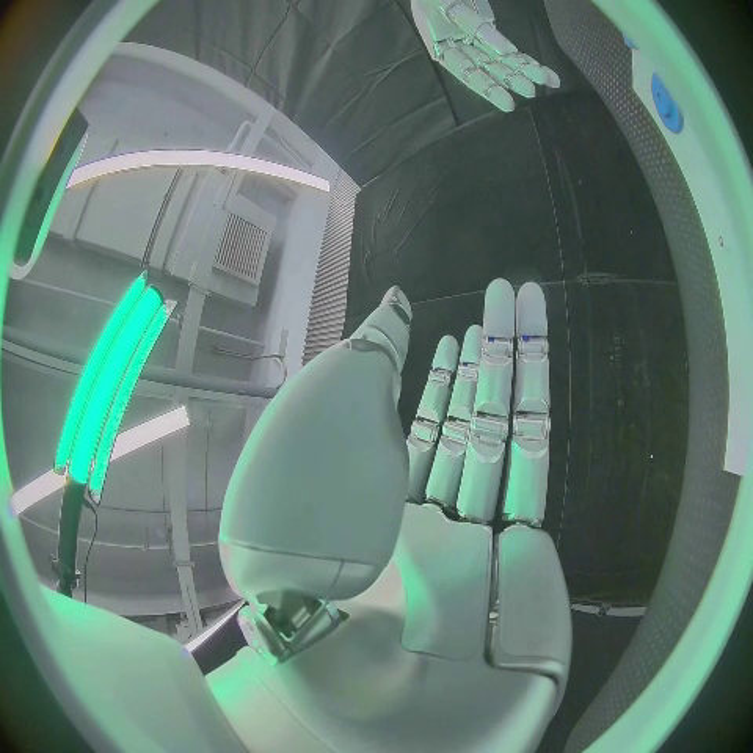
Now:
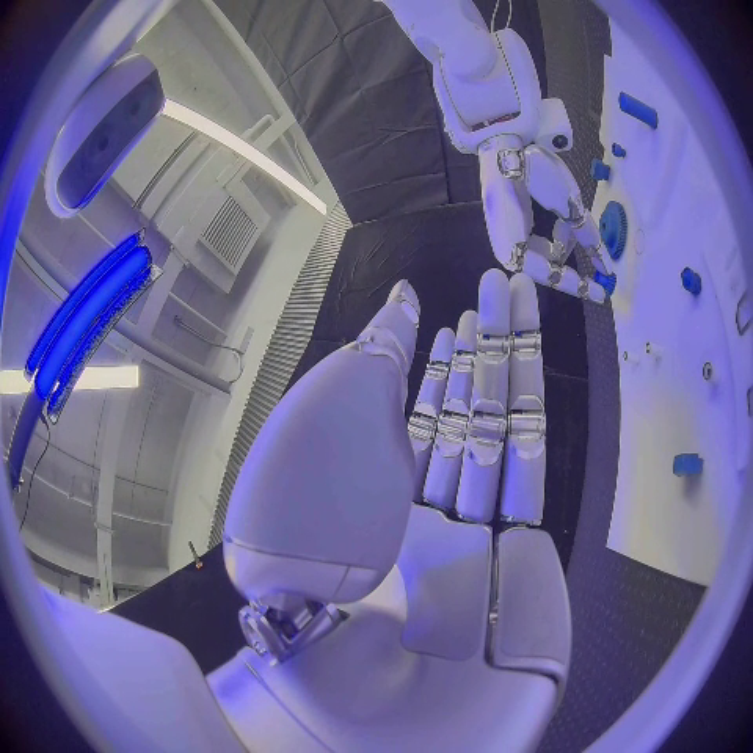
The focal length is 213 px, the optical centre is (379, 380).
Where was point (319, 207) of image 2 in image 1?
[321, 186]
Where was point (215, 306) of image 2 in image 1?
[246, 322]
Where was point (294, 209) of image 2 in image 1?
[297, 199]
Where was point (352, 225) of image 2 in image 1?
[360, 188]
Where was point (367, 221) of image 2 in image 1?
[375, 178]
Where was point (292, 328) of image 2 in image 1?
[325, 315]
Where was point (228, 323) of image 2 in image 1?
[262, 333]
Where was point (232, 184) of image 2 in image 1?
[230, 201]
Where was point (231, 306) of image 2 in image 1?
[261, 316]
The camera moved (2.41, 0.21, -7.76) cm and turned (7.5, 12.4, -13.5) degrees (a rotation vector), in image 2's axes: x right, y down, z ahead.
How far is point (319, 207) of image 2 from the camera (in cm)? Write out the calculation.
Match in image 1: (321, 186)
Lens distortion: too large to triangulate
Estimated depth ~ 165.0 cm
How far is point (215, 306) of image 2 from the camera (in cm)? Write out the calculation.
Match in image 1: (246, 322)
Lens distortion: too large to triangulate
Estimated depth ~ 172.9 cm
